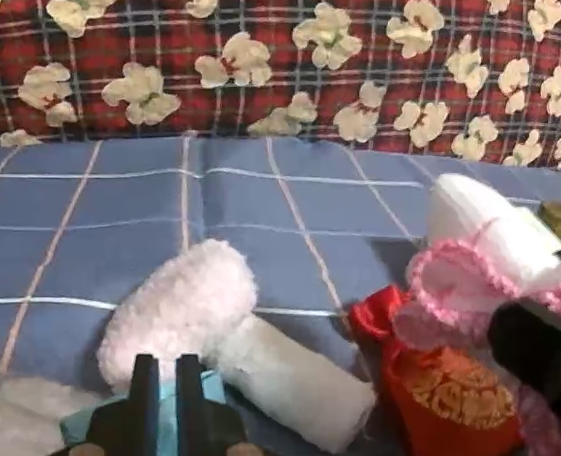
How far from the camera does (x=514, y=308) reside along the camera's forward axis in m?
0.09

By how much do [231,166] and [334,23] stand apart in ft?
0.61

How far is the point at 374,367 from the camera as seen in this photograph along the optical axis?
218mm

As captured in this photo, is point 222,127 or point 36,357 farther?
point 222,127

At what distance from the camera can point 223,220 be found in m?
0.32

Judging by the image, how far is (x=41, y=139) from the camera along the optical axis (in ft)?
1.40

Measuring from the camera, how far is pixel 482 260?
109 millimetres

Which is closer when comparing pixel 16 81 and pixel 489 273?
pixel 489 273

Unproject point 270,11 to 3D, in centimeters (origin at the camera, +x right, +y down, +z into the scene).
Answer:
(0.1, -21.2, 40.2)

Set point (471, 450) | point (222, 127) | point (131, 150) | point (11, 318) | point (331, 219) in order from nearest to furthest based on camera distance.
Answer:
1. point (471, 450)
2. point (11, 318)
3. point (331, 219)
4. point (131, 150)
5. point (222, 127)

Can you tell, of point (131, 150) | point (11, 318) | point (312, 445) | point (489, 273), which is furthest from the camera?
point (131, 150)

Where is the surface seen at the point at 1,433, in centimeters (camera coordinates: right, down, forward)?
(-10.0, 7.7, 12.8)

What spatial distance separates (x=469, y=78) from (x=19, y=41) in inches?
20.25

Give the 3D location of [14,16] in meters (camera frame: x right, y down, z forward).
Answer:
(-0.236, -0.209, 0.331)

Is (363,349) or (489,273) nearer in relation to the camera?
(489,273)

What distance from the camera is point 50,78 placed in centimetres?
38.2

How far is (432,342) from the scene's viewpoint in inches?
4.97

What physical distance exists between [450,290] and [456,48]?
0.47 meters

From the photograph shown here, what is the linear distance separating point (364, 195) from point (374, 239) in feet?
0.25

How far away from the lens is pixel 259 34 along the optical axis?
1.353 ft

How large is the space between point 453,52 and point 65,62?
0.43 meters

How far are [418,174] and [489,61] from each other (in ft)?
0.66

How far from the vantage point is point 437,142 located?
549 mm
